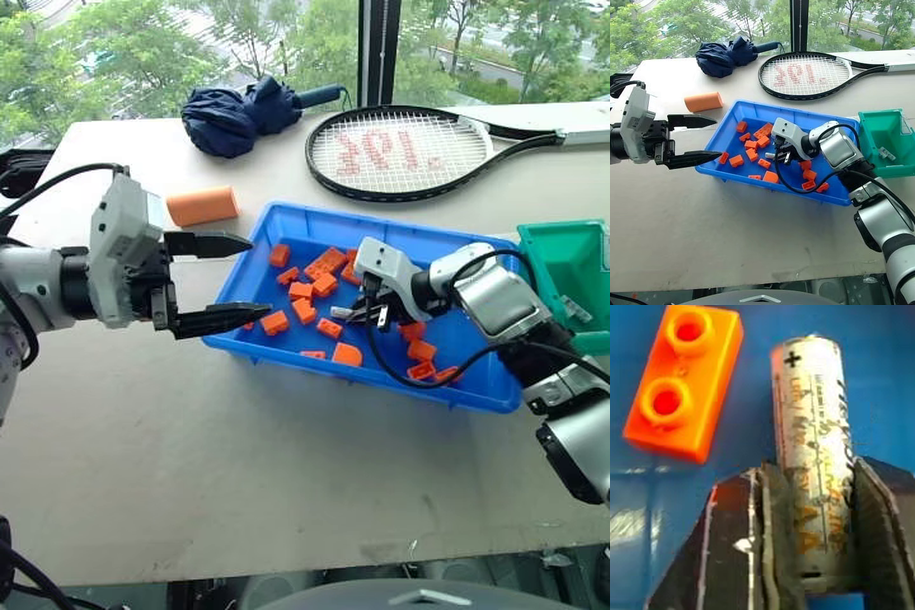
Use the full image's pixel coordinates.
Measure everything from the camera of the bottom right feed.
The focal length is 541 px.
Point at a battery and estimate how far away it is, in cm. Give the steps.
Position in the image: (811, 437)
Opposite edges: (801, 337), (830, 593)
Apparent size = √((830 − 801)² + (593 − 337)²) = 258 px
Actual size ≈ 4.4 cm
Depth = focal length × actual size / apparent size = 541 × 4.4 / 258 = 9.2 cm
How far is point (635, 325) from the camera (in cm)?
12.2
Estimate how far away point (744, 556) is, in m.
0.068
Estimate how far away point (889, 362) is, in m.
0.113
